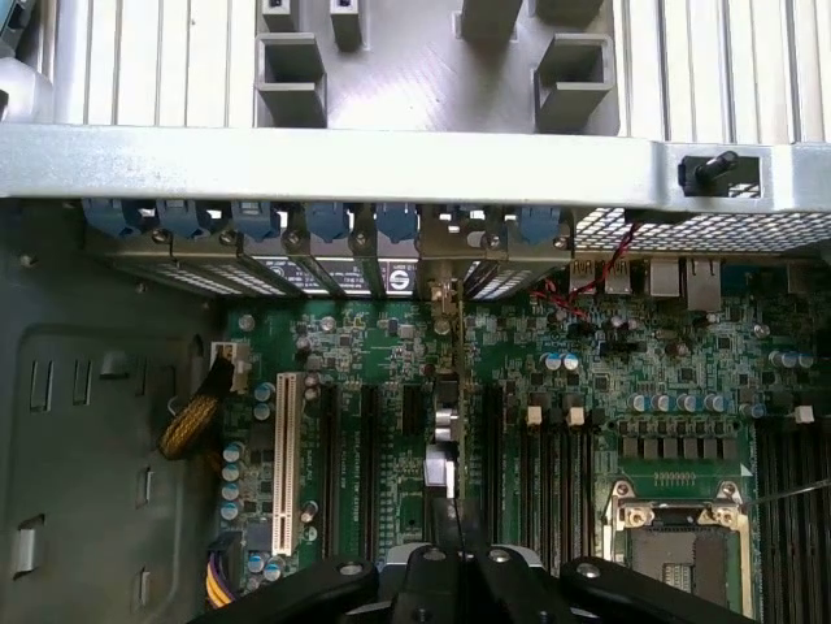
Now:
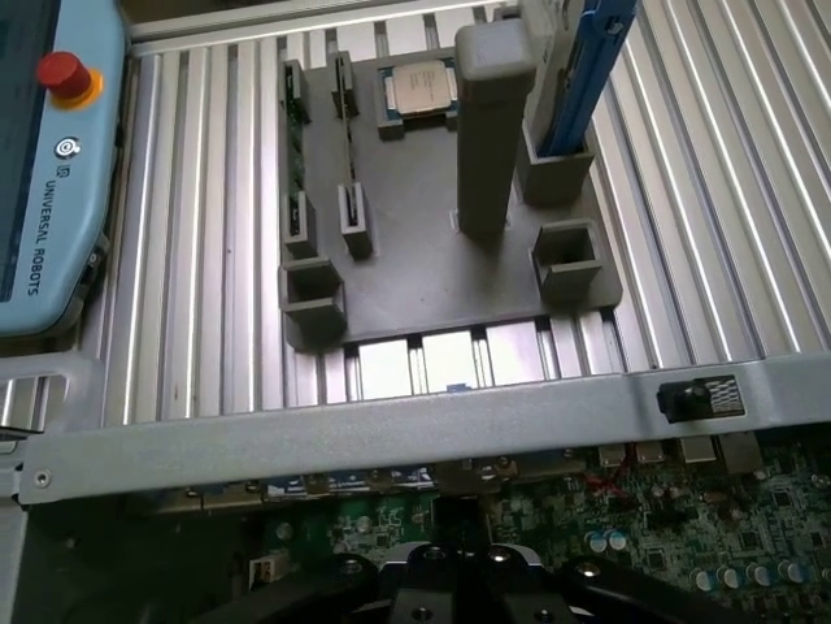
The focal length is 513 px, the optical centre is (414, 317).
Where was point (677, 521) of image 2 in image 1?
[627, 351]
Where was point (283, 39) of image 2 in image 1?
out of view
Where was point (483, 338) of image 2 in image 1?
hidden
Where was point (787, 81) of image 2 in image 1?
out of view
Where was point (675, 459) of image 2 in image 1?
[640, 294]
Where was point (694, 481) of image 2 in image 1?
[650, 319]
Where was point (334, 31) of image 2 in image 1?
out of view
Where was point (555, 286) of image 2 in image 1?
[554, 111]
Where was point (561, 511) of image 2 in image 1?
[522, 332]
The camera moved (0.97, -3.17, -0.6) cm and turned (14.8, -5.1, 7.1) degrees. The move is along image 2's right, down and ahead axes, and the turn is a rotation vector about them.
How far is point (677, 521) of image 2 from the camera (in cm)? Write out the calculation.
Match in image 1: (627, 351)
Lens distortion: small
Without the rotation = (627, 351) rotated by (-14.8, 5.1, -7.1) degrees = (706, 461)
Shift in y = 461 - 521 = -60 px
Pixels from centre = 461 - 317 = 144 px
Depth = (focal length * move down - pixels from centre * move ahead) / shift = (513 * (-3.17) - 144 * (-0.6)) / (-60) = (-1626.21 - (-86.4)) / (-60) = -1539.81 / (-60) = 25.7 cm
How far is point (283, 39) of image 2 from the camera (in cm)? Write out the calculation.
Match in image 1: out of view, so can't triangulate
Depth ~ 41.0 cm
